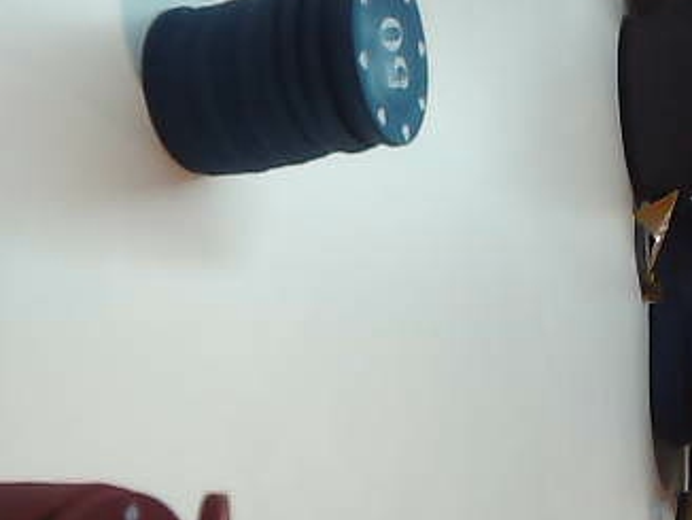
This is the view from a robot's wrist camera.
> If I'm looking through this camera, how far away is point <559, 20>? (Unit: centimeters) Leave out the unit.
58.0
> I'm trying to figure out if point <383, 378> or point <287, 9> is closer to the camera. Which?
point <287, 9>
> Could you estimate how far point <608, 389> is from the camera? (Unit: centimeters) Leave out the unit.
65.2
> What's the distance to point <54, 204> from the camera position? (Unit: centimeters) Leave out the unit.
18.7
